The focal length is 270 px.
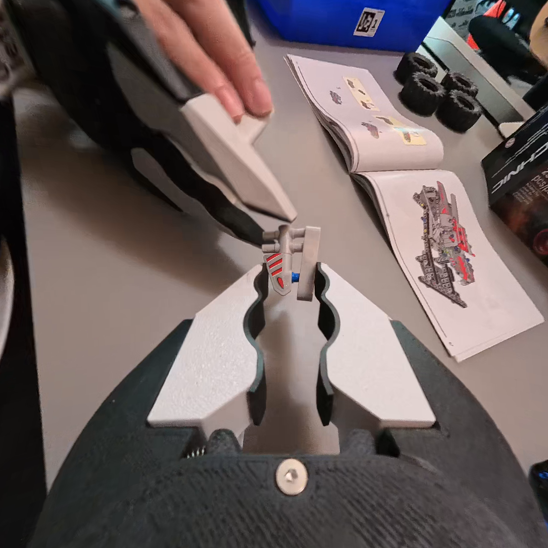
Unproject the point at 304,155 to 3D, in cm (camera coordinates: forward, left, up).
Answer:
(26.5, -3.1, 11.3)

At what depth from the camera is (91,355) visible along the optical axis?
0.14 metres

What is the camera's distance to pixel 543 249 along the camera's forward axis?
271mm

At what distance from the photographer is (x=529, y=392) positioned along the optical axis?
0.19 m

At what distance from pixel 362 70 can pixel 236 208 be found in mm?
355

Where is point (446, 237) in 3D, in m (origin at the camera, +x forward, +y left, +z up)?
(0.254, -0.170, 0.035)

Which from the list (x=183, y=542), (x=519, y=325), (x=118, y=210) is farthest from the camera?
(x=519, y=325)

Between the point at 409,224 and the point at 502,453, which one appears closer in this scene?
the point at 502,453

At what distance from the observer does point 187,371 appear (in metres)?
0.07

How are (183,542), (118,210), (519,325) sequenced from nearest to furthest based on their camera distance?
1. (183,542)
2. (118,210)
3. (519,325)

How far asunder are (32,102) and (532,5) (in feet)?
7.07

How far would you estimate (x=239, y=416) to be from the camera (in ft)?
0.23

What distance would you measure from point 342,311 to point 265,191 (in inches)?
2.66

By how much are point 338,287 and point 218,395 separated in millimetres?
63

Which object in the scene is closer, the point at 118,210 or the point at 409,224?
the point at 118,210

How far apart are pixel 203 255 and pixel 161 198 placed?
0.06 meters

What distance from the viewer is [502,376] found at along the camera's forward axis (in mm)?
193

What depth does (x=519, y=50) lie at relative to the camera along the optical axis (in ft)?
5.03

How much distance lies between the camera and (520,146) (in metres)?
0.29

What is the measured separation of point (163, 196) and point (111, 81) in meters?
0.06

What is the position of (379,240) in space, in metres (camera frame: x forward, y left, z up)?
(0.234, -0.094, 0.029)

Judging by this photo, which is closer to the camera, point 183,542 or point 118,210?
point 183,542

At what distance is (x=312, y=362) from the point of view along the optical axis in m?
0.17
